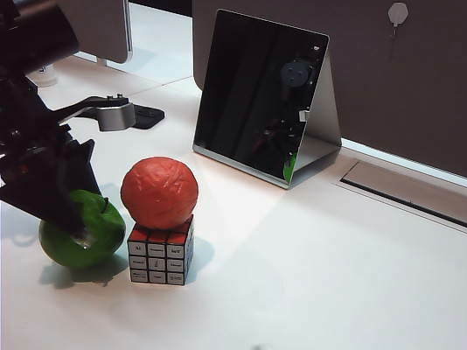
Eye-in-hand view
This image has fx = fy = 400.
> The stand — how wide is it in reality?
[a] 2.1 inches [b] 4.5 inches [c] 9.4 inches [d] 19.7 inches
[c] 9.4 inches
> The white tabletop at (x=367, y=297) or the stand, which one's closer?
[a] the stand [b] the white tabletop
[b] the white tabletop
